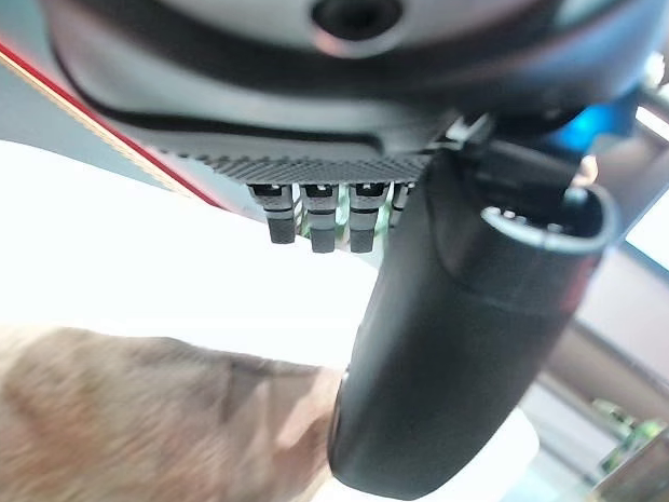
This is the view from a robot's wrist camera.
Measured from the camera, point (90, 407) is 10.5 centimetres away.
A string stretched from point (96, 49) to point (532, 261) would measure 7.0 centimetres.
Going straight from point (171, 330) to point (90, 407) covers 4.8 centimetres.
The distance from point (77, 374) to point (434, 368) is 11.9 centimetres.
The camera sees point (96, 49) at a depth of 4.8 centimetres.
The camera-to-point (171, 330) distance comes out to 15.1 centimetres.
